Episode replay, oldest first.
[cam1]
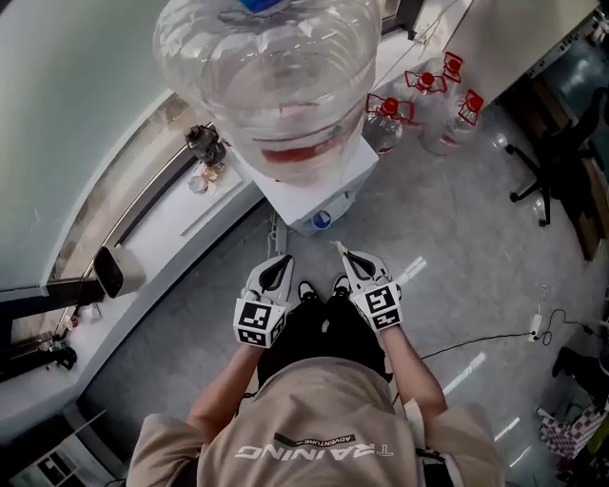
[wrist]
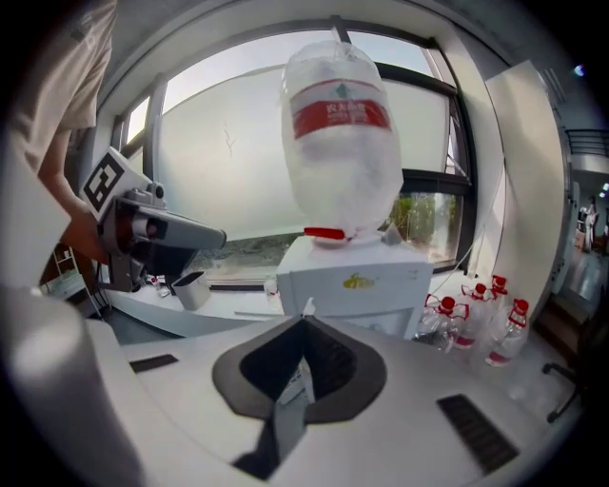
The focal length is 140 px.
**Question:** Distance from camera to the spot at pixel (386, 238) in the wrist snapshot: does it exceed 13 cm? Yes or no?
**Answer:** yes

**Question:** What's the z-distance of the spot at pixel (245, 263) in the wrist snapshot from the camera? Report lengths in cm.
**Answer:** 109.5 cm

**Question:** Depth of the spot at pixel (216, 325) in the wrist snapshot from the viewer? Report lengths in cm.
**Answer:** 74.5 cm

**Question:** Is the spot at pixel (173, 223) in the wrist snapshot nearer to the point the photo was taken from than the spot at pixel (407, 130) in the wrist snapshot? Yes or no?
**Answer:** yes

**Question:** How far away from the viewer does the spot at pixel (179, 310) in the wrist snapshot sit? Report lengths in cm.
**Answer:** 77.1 cm

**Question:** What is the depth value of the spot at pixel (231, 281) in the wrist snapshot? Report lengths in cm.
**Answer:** 107.5 cm

